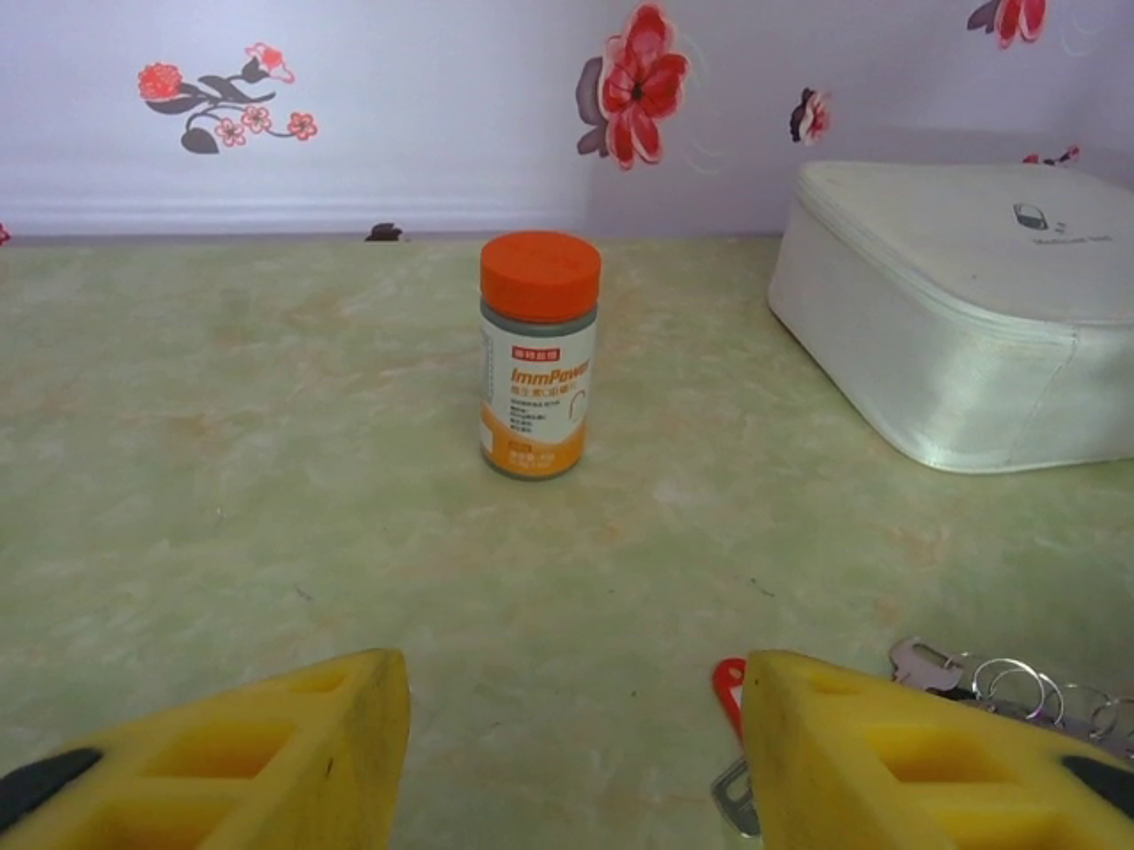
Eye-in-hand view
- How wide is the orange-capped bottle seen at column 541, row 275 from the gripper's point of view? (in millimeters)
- 47 millimeters
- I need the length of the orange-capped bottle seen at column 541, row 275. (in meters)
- 0.115 meters
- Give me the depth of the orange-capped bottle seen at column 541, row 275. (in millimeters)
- 281 millimeters
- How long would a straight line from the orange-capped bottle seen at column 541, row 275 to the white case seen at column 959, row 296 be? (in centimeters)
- 20.8 centimeters
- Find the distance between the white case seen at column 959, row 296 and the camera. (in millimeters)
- 335 millimeters
